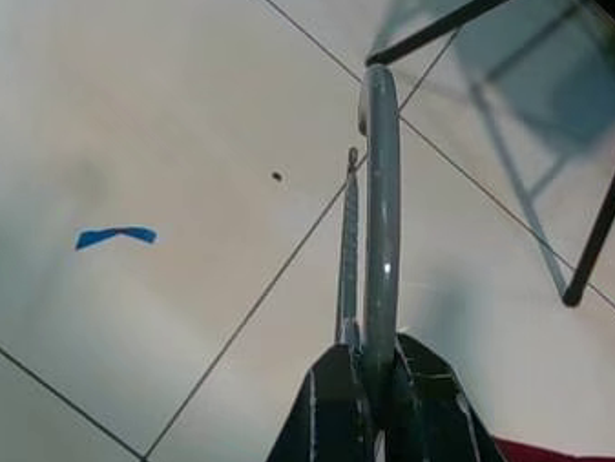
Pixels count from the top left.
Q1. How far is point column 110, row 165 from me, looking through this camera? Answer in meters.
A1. The depth is 0.823 m.

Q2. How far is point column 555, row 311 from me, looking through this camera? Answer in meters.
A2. The depth is 1.002 m.

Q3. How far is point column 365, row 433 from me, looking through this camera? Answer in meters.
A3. The depth is 0.080 m.

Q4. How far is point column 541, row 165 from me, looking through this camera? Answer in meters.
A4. The depth is 1.095 m.

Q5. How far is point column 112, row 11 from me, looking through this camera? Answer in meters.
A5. The depth is 0.889 m.

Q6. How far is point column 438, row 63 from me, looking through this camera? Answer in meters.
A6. The depth is 1.082 m.

